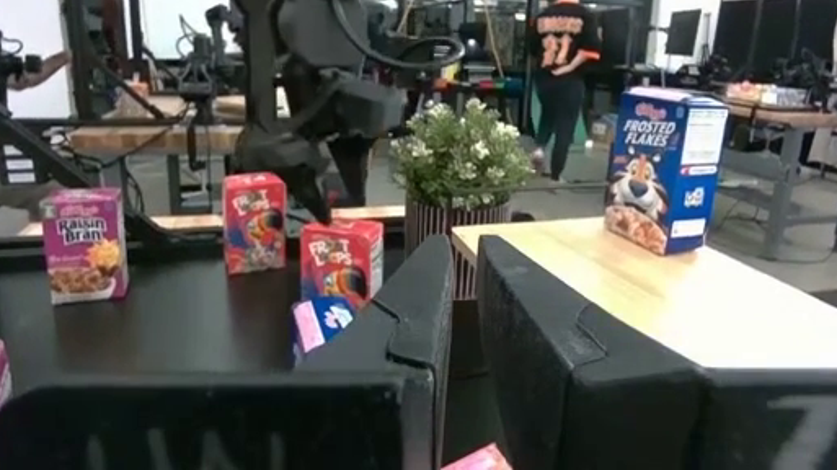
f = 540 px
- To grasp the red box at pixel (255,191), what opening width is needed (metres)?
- Roughly 0.075 metres.
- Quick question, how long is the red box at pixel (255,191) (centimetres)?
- Probably 12.7 centimetres.
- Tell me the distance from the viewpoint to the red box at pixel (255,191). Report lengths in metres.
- It's 0.687 metres away.
